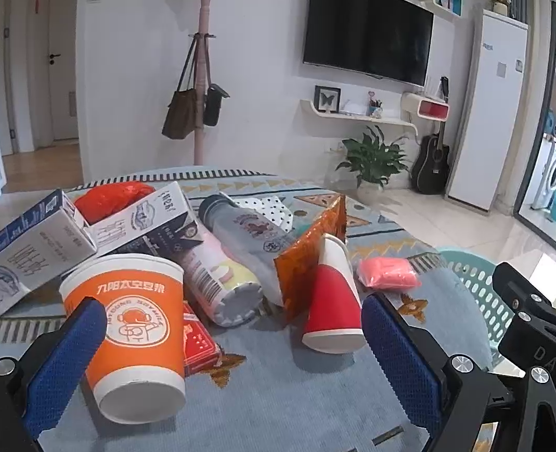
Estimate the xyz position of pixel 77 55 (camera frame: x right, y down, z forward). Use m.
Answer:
(-1.071, -0.936, 1.316)

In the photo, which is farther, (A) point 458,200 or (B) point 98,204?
(A) point 458,200

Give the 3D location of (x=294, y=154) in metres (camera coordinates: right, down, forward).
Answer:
(0.116, -0.476, 2.104)

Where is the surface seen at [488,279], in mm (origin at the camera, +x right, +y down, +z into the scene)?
(441, 113, 553)

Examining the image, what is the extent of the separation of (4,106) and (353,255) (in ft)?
10.97

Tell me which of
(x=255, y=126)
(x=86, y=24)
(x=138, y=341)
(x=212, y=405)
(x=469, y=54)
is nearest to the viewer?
(x=138, y=341)

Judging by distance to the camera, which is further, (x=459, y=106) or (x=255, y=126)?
(x=459, y=106)

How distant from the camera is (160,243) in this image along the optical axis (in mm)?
249

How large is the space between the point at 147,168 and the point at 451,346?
186.5cm

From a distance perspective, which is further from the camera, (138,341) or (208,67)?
(208,67)

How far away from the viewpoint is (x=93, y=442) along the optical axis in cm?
14.7

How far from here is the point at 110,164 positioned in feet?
5.58

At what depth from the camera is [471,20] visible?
2.01 metres

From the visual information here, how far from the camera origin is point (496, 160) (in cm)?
221.7

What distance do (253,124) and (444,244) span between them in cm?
146.6

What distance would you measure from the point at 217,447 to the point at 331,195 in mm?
391

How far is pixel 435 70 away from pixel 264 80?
4.846 ft

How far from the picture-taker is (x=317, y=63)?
1.79 m

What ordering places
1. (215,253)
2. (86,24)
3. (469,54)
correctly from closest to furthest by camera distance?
(215,253)
(86,24)
(469,54)

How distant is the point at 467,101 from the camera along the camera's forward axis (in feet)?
7.36

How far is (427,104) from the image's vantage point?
214.3cm

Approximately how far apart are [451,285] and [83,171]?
1.96 metres

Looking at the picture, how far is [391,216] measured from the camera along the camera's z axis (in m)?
2.14
